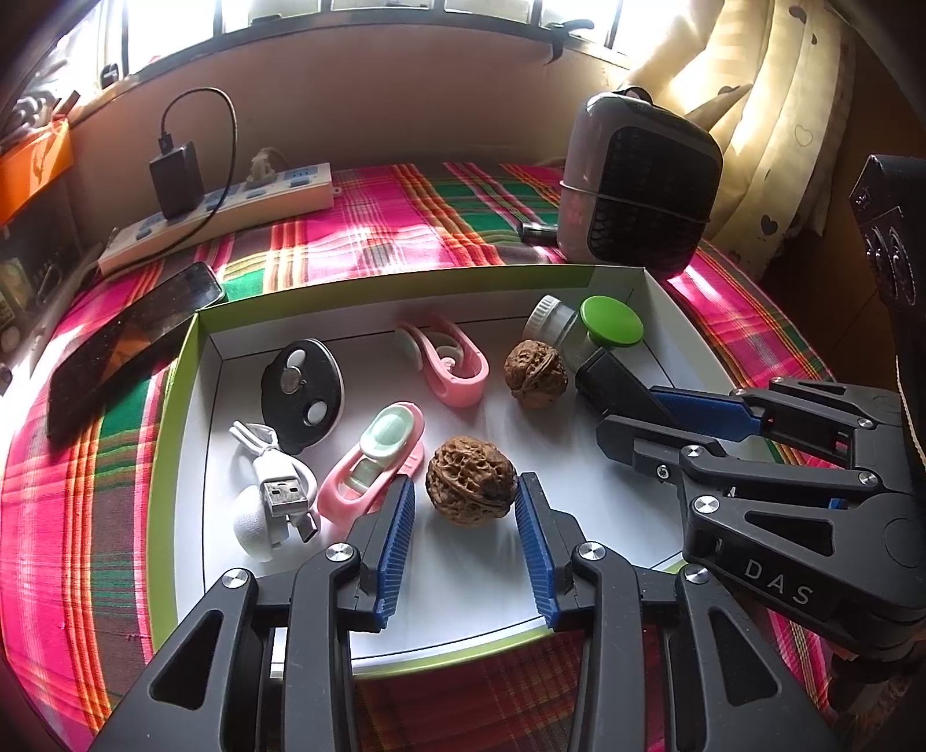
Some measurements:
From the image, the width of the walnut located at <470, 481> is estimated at 3.0 cm.
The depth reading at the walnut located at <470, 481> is 10.8 cm.
